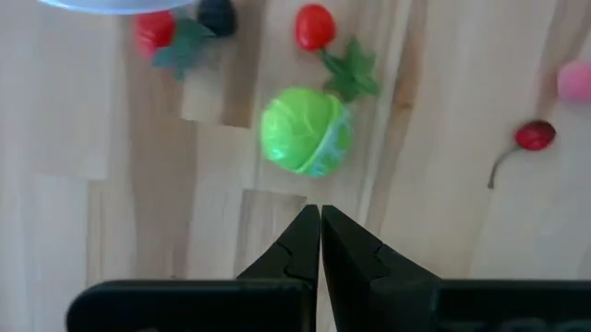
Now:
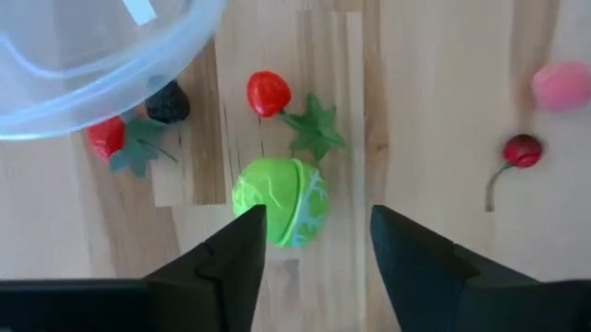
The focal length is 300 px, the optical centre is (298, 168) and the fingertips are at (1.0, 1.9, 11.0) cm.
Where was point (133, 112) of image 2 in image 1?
[185, 13]
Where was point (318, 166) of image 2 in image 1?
[347, 106]
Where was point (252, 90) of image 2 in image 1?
[301, 20]
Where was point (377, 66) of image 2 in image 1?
[420, 27]
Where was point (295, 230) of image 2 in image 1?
[317, 158]
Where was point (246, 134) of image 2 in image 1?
[283, 65]
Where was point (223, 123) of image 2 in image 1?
[263, 49]
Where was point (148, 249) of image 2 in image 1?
[166, 162]
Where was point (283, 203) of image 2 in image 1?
[314, 129]
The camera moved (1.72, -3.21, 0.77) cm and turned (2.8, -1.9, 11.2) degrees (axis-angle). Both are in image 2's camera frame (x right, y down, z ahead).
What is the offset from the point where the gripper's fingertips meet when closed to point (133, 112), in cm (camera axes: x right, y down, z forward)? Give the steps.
Same point in image 1: (185, 13)
Lens distortion: small
Without the rotation = (185, 13) rotated by (-2.8, 1.9, -11.2) degrees = (173, 56)
Shift in y = 56 - 112 = -56 px
Pixels from centre = 56 - 168 = -112 px
Depth = (focal length * move down - pixels from centre * move ahead) / shift = (300 * (-3.21) - (-112) * 0.77) / (-56) = (-963 - (-86.24)) / (-56) = -876.76 / (-56) = 15.7 cm
Right of the camera = (x - centre x) * depth / focal length = (133 - 298) * 15.7 / 300 = -8.6 cm
Down from the camera = (y - centre y) * depth / focal length = (112 - 168) * 15.7 / 300 = -2.9 cm
From the fingertips = (right, down, depth) - fingertips = (-8.6, -2.9, 15.7) - (1.0, 1.9, 11.0) = (-9.6, -4.8, 4.7) cm
Between the fingers? no
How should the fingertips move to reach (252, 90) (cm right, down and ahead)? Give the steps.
Same point in image 1: (301, 20)
Lens distortion: small
Without the rotation = (301, 20) rotated by (-2.8, 1.9, -11.2) degrees = (284, 39)
Shift in y = 39 - 90 = -51 px
Pixels from centre = 39 - 168 = -129 px
Depth = (focal length * move down - pixels from centre * move ahead) / shift = (300 * (-3.21) - (-129) * 0.77) / (-51) = (-963 - (-99.33)) / (-51) = -863.67 / (-51) = 16.9 cm
Right of the camera = (x - centre x) * depth / focal length = (252 - 298) * 16.9 / 300 = -2.6 cm
Down from the camera = (y - centre y) * depth / focal length = (90 - 168) * 16.9 / 300 = -4.4 cm
From the fingertips = (right, down, depth) - fingertips = (-2.6, -4.4, 16.9) - (1.0, 1.9, 11.0) = (-3.6, -6.3, 5.9) cm
Between the fingers? no
